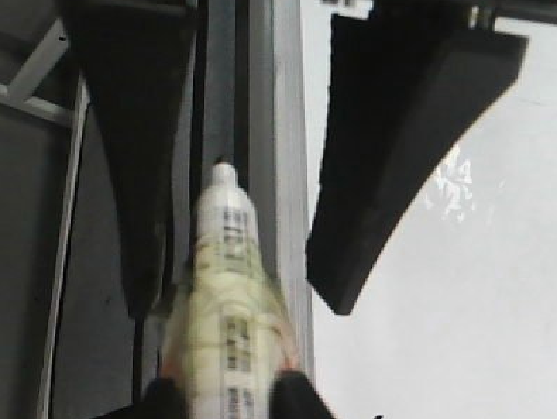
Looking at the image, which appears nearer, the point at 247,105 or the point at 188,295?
the point at 188,295

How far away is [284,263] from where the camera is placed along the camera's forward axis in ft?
1.253

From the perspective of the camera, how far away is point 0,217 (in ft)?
3.719

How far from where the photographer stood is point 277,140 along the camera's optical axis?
0.419 metres

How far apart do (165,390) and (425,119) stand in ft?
0.246

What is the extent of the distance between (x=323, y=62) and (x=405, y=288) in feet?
0.514

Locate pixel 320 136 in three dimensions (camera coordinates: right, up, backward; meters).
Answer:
(0.025, 0.043, -0.416)

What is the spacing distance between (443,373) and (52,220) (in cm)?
97.9

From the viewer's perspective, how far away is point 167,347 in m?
0.126

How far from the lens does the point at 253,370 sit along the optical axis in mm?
109

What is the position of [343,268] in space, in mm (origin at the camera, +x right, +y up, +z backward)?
(15, -14, -162)

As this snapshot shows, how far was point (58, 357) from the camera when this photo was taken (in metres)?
0.667

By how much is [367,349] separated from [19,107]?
981 mm

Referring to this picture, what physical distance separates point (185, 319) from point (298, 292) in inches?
10.00

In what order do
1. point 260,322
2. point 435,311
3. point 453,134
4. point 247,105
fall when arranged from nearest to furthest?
point 260,322 < point 453,134 < point 435,311 < point 247,105

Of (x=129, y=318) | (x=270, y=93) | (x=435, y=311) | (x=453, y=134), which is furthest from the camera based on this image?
(x=129, y=318)

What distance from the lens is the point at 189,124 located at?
0.582m

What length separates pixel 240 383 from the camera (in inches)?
4.14

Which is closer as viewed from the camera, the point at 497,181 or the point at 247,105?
the point at 497,181

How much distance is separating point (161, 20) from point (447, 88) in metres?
0.057

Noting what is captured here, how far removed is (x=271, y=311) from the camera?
0.125 meters

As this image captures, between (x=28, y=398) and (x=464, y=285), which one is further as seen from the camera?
(x=28, y=398)

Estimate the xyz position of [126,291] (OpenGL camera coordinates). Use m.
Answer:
(-0.033, -0.018, -0.149)
